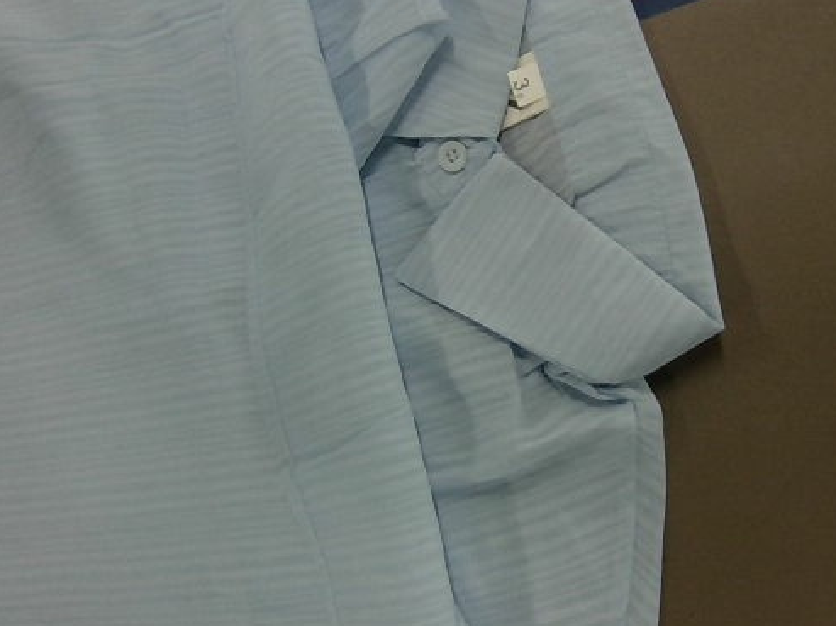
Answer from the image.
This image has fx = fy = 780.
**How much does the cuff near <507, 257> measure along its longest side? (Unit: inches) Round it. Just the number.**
4

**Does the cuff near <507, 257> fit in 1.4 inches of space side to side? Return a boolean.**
false

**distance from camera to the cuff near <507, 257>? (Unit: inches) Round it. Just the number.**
12

